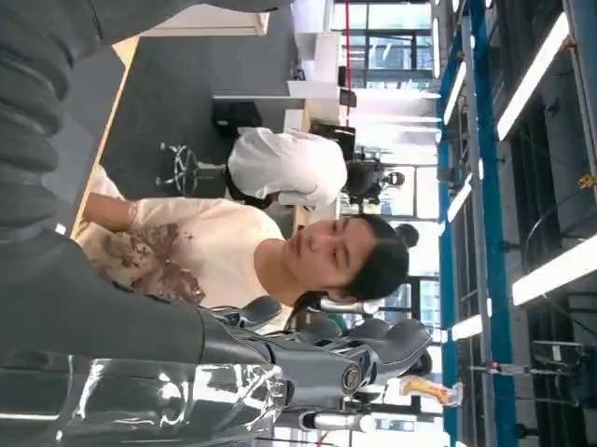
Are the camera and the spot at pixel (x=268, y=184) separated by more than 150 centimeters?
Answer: Yep
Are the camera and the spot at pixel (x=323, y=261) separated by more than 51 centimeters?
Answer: Yep
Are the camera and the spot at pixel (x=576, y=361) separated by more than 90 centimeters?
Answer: Yep
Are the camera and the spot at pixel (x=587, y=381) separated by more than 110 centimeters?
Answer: Yep
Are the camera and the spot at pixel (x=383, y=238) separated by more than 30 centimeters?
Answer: Yep
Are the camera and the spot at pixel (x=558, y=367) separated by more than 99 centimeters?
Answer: Yep
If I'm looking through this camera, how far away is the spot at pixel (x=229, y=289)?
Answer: 85 centimeters
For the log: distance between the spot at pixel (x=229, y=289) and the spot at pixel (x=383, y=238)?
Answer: 35 centimeters
